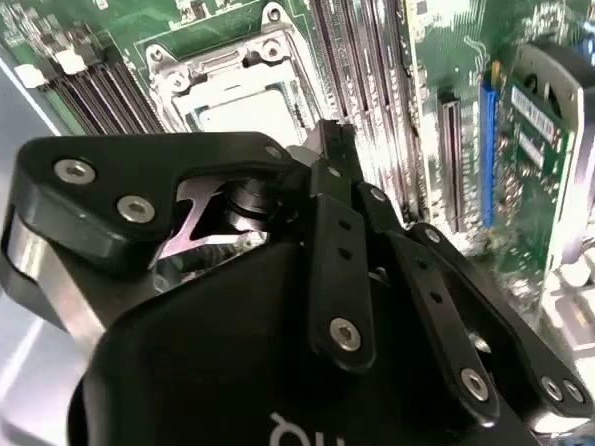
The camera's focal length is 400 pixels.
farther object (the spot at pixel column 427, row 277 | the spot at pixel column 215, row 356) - The spot at pixel column 427, row 277
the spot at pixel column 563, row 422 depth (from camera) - 8.6 centimetres
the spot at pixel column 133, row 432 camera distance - 4.9 centimetres
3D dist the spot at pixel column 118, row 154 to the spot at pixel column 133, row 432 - 5.5 centimetres
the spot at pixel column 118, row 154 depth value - 8.3 centimetres
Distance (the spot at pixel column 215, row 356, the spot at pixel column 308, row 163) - 8.7 centimetres
